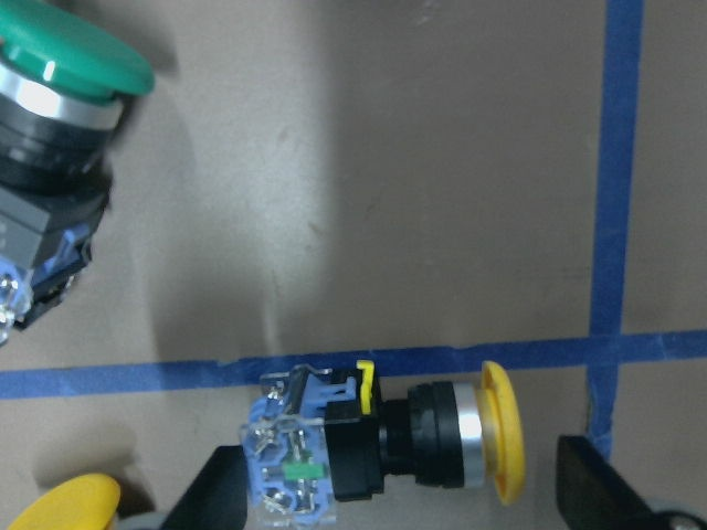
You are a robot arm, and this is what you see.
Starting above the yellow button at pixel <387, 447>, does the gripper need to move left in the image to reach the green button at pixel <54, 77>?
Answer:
yes
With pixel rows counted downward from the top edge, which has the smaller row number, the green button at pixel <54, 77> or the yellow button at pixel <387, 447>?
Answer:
the green button
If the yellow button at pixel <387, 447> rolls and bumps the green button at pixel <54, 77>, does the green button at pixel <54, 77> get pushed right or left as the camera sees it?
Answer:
left
